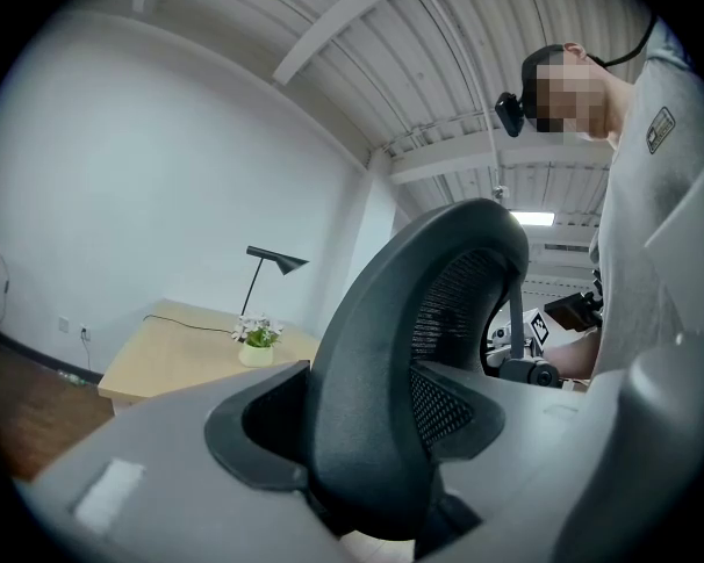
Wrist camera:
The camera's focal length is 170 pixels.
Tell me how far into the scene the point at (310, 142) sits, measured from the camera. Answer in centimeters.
140.7
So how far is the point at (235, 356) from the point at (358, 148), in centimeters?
225.3
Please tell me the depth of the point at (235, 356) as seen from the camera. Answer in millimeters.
568
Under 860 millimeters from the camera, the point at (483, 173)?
Nope
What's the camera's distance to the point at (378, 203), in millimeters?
1864
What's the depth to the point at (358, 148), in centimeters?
174.6
